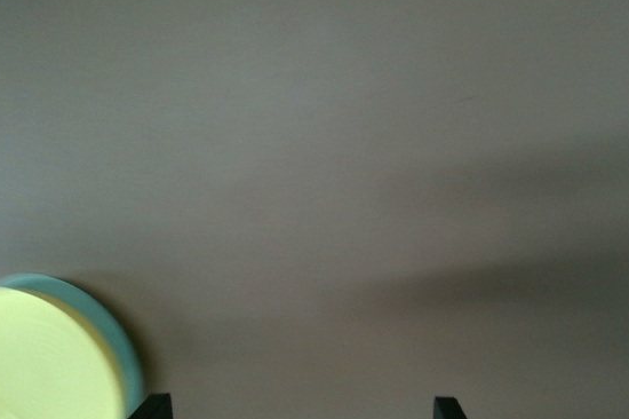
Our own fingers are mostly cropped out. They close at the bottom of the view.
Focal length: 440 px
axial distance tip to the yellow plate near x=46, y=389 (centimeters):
22.5
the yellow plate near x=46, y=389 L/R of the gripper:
left
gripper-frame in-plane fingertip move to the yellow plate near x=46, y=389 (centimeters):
left: 25.1, down: 9.7
